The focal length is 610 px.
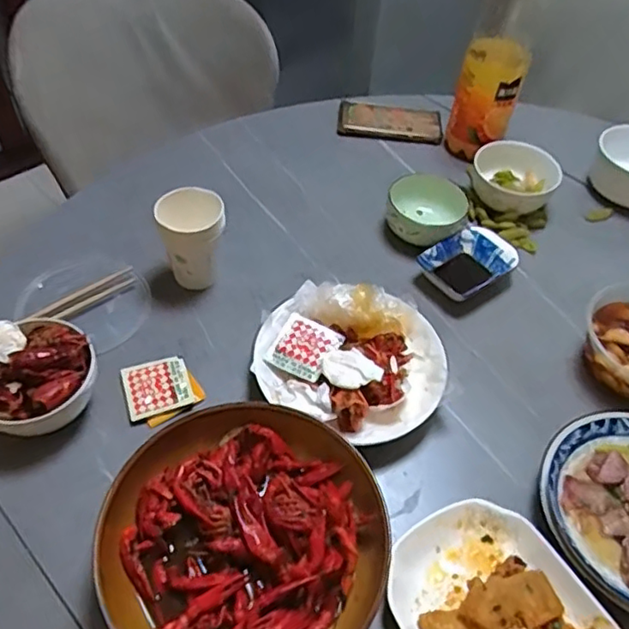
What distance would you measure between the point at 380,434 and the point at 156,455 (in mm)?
212

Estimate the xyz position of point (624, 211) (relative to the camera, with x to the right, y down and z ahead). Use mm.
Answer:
(461, -154, 907)

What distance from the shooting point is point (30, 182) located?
7.202 feet

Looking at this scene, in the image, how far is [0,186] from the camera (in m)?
2.198

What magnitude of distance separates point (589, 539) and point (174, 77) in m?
1.253

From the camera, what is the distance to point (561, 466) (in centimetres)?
57.7

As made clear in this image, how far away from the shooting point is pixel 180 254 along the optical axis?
68.6cm

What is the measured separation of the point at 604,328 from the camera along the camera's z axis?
2.237 ft

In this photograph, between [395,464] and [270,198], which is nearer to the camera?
[395,464]

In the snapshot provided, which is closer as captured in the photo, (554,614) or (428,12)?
(554,614)

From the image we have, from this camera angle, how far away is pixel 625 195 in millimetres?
888

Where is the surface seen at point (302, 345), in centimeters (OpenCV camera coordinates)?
(-1.3, 3.3, 65.0)

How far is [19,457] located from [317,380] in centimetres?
29.7

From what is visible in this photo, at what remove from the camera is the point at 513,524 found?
0.545 meters

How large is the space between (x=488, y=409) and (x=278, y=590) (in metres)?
0.292

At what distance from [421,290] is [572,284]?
8.02 inches

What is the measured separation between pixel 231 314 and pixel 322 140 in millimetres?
376

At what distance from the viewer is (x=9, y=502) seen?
1.854 feet

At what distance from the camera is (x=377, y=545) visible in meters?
0.515

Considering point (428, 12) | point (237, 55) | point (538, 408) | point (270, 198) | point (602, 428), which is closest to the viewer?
point (602, 428)

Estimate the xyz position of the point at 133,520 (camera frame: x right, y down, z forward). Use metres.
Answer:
(-0.153, 0.174, 0.515)

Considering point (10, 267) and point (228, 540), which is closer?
point (228, 540)

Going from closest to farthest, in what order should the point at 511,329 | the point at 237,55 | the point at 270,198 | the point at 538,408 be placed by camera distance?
1. the point at 538,408
2. the point at 511,329
3. the point at 270,198
4. the point at 237,55
